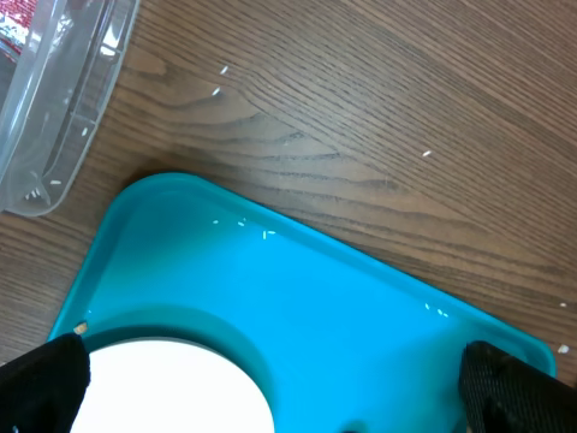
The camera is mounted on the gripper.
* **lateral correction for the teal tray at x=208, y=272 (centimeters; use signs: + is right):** -5
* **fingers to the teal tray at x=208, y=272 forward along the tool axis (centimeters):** 17
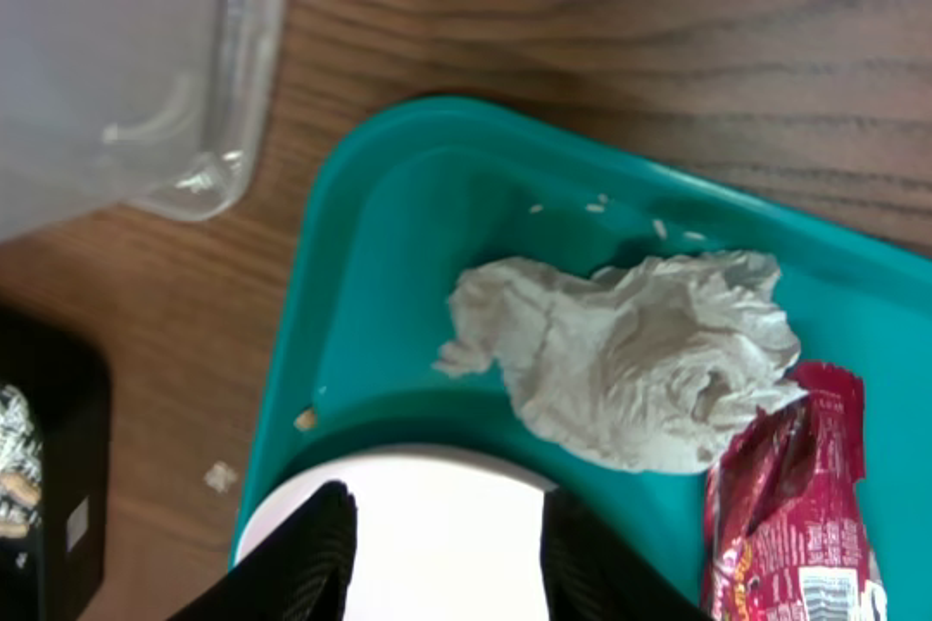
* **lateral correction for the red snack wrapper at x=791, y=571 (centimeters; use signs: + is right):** 11
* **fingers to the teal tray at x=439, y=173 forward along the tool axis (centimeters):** 11
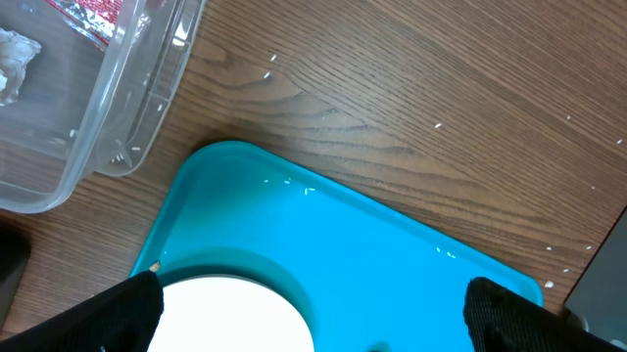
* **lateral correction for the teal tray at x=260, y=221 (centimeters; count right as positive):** -5
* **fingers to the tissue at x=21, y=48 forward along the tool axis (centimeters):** 16
